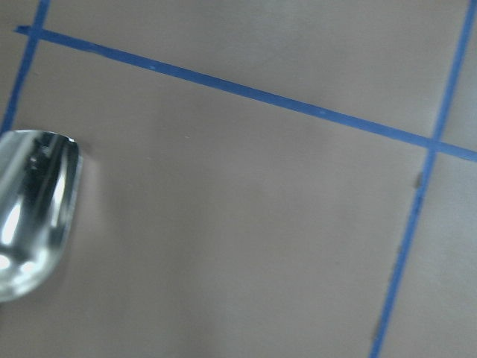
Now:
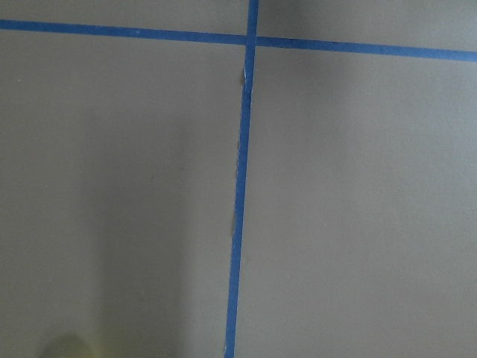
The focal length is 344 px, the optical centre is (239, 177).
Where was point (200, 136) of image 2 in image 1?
[362, 232]
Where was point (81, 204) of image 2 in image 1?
[226, 280]
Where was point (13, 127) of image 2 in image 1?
[170, 184]
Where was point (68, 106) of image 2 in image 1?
[234, 174]
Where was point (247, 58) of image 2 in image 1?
[426, 162]
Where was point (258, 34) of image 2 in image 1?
[441, 140]
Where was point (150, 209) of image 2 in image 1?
[296, 299]
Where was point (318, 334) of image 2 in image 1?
out of view
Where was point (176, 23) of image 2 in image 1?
[362, 110]
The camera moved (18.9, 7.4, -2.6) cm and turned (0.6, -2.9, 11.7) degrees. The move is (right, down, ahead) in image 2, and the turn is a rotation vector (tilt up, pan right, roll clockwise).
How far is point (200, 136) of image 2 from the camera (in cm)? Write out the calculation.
Same point in image 1: (362, 232)
Lens distortion: small
Without the rotation = (362, 232) rotated by (-0.6, 2.9, -11.7) degrees = (391, 208)
Parallax in x = 391 − 200 = 191 px
Pixels from centre = 391 − 239 = 152 px
Depth = (focal length × move right − pixels from centre × move ahead) / parallax = (344 × 18.9 − 152 × (-2.6)) / 191 = (6501.6 − (-395.2)) / 191 = 6896.8 / 191 = 36.1 cm
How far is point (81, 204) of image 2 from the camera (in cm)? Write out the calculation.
Same point in image 1: (226, 280)
Lens distortion: small
Without the rotation = (226, 280) rotated by (-0.6, 2.9, -11.7) degrees = (265, 283)
Parallax in x = 265 − 81 = 184 px
Pixels from centre = 265 − 239 = 26 px
Depth = (focal length × move right − pixels from centre × move ahead) / parallax = (344 × 18.9 − 26 × (-2.6)) / 184 = (6501.6 − (-67.6)) / 184 = 6569.2 / 184 = 35.7 cm
